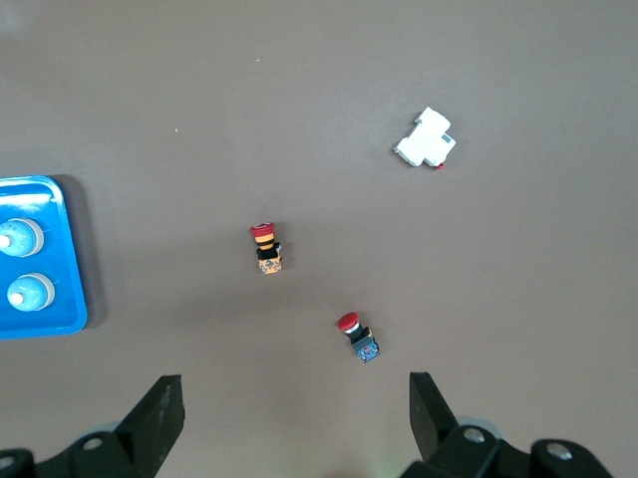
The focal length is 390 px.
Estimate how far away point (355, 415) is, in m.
0.681
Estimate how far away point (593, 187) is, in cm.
59.7
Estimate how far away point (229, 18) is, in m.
0.573
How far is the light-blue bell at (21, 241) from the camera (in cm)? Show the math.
Physical size: about 6.1 cm
Edges: (21, 218), (21, 256)
Size in pixels = 256 - 218 = 38 px
Distance from the camera = focal length * physical size / size in pixels = 390 * 6.1 / 38 = 62.6 cm
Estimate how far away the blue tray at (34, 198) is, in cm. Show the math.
Physical size: about 26.4 cm
Edges: (43, 176), (43, 336)
Size in pixels = 336 - 176 = 160 px
Distance from the camera = focal length * physical size / size in pixels = 390 * 26.4 / 160 = 64.3 cm
